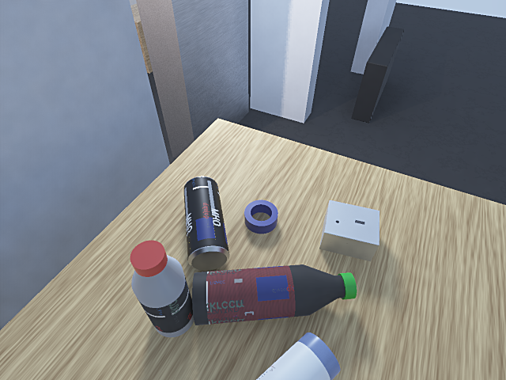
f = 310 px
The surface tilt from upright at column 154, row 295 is 24 deg.
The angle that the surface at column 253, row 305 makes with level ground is 51 deg.
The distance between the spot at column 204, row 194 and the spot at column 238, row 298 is 16.1 centimeters.
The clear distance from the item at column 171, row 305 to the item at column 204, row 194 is 3.2 centimeters.
